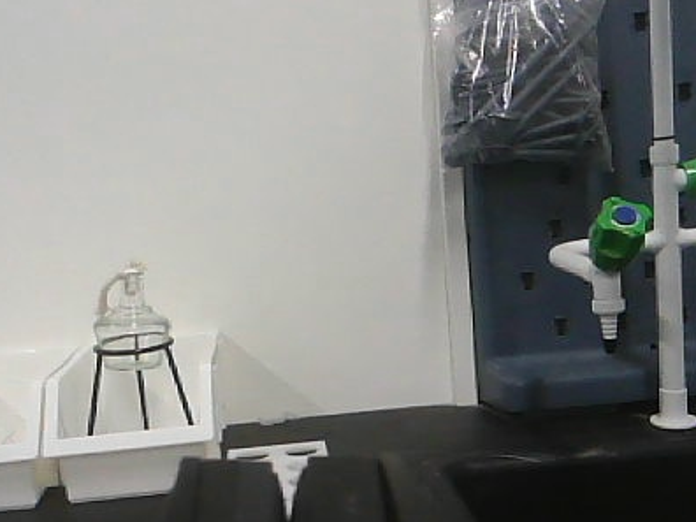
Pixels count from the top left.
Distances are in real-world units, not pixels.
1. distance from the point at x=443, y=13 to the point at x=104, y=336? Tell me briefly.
Somewhere around 49.5 cm.
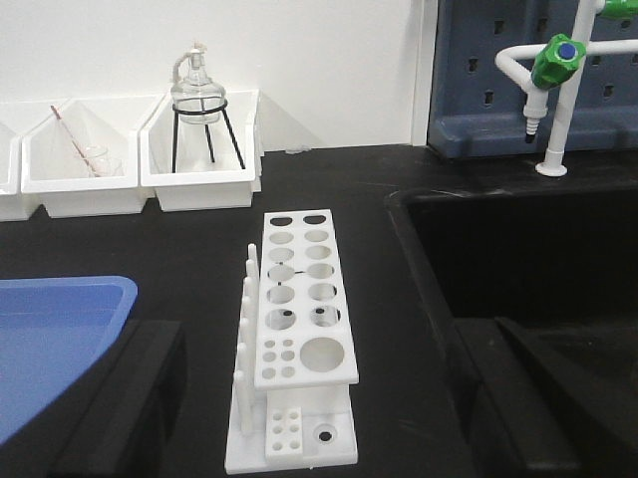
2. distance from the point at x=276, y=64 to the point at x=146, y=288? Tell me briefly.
Somewhere around 44.5 cm.
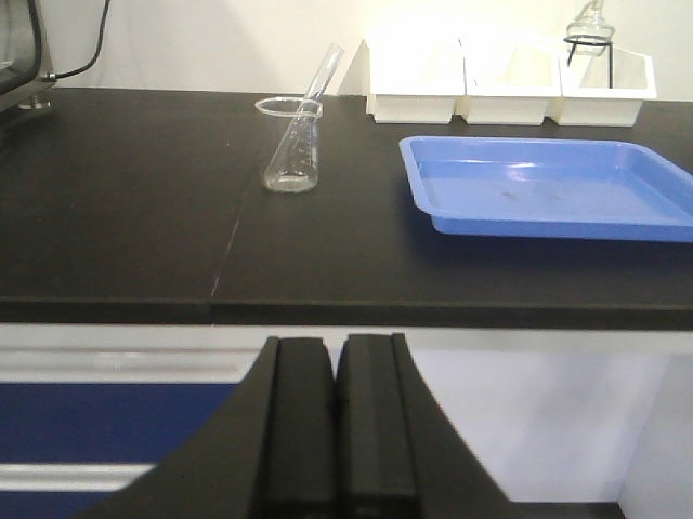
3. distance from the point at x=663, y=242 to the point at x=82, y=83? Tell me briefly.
Somewhere around 103.7 cm.
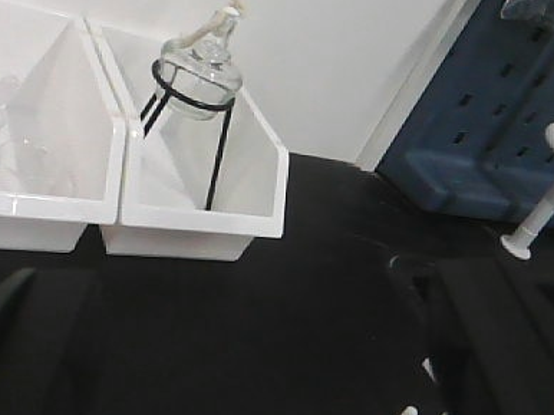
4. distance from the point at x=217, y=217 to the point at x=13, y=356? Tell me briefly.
Somewhere around 50.4 cm.
